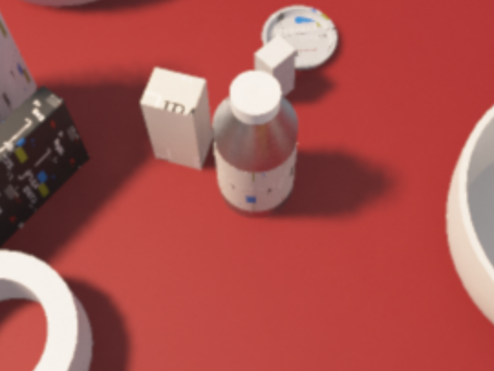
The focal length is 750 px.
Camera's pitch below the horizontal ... 66°
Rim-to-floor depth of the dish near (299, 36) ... 8 millimetres
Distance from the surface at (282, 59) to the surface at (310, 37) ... 84 millimetres
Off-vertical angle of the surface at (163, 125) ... 0°
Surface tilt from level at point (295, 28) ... 0°
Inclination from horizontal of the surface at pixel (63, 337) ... 0°
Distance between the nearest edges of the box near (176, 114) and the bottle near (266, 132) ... 16 millimetres
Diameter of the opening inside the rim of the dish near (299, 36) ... 56 millimetres
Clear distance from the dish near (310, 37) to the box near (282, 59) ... 6 millimetres
